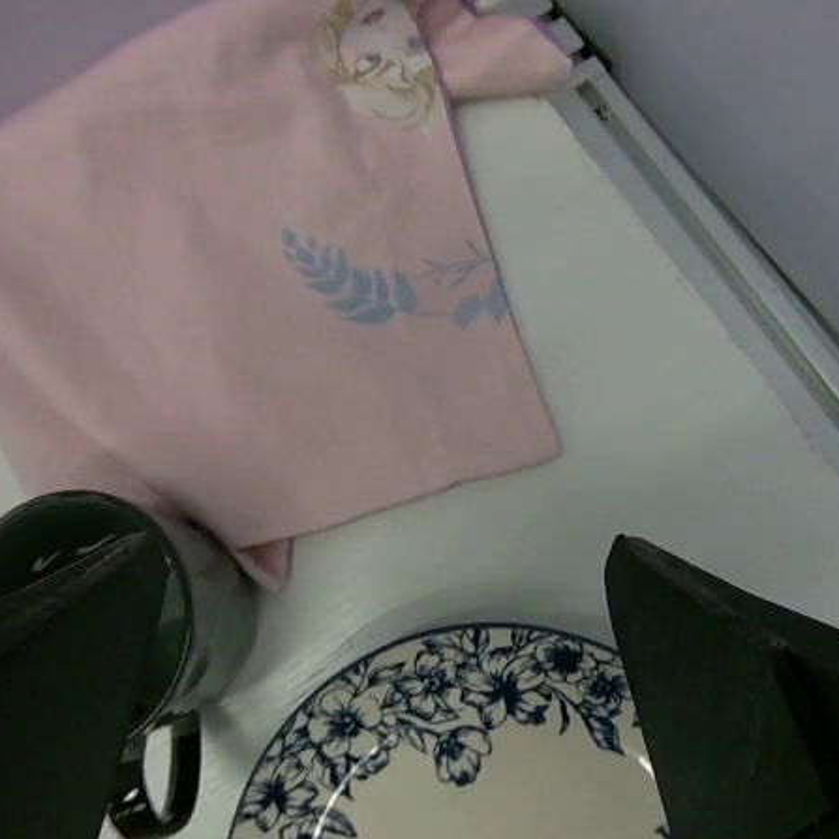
Gripper yanks the metal edge strip at (762, 320) sideways, camera view: which way does it go, left or right? -> left
If we keep only the pixel columns to the right of the mug at (222, 616)'s center, is the metal edge strip at (762, 320)'s center kept? -> yes
If the screen darkens row by row starting at the bottom, which of the metal edge strip at (762, 320) or the mug at (222, 616) goes dark first? -> the mug
